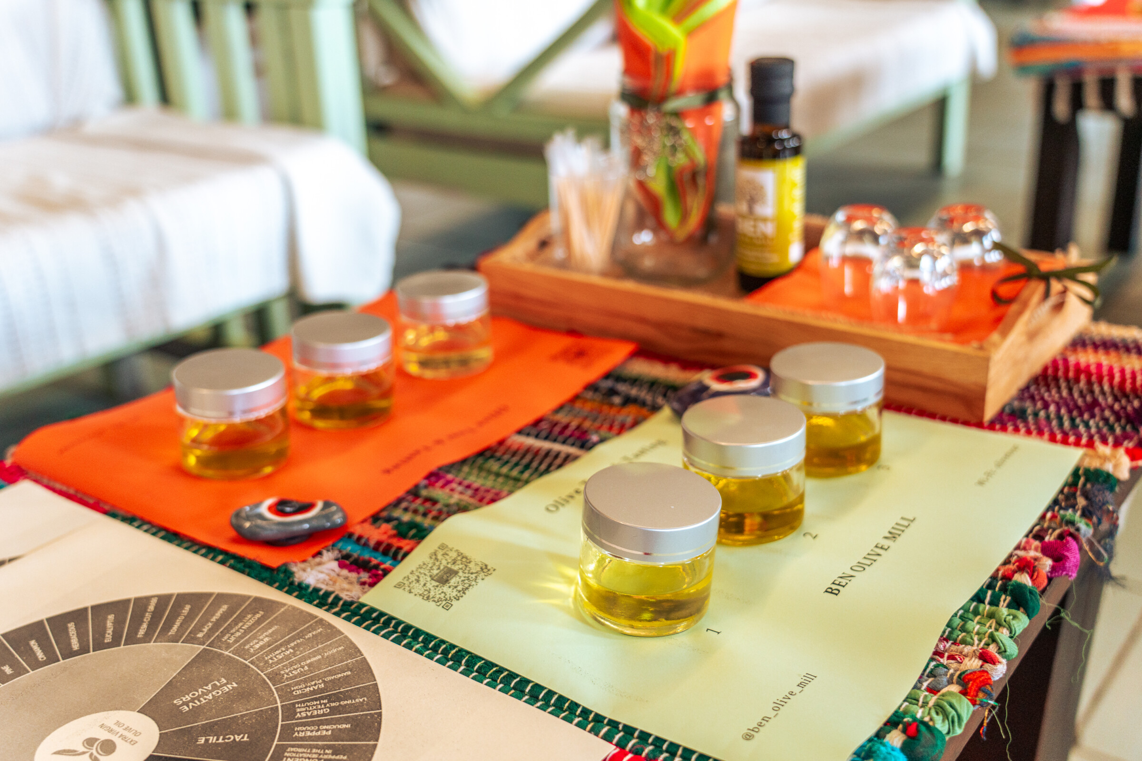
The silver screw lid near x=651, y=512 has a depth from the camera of 0.607 metres.
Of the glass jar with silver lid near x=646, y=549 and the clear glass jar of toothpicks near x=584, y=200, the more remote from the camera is the clear glass jar of toothpicks.
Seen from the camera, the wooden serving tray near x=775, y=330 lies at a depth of 0.814 metres.
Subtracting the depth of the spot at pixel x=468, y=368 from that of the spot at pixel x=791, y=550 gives -0.166 metres.
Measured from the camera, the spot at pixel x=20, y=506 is 0.714 metres away.
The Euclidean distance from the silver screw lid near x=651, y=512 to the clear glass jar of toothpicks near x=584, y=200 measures 0.331 metres.
